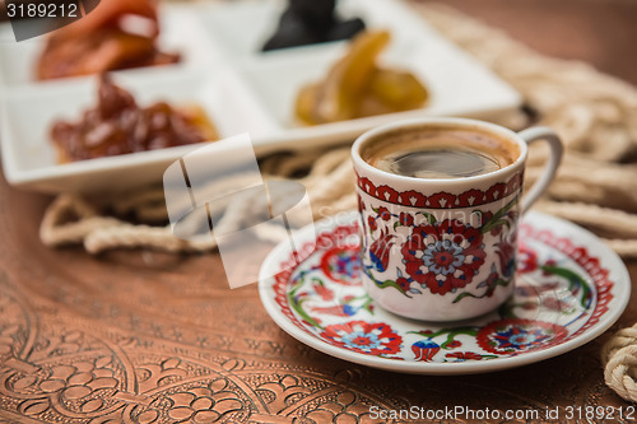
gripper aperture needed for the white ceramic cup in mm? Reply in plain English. For the white ceramic cup, the width is 64 mm.
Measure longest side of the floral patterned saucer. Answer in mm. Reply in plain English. Along its longest axis, the floral patterned saucer measures 121 mm.
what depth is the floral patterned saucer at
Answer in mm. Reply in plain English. The distance between the lens and the floral patterned saucer is 363 mm.
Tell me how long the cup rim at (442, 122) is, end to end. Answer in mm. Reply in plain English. Judging from the image, the cup rim at (442, 122) is about 58 mm long.
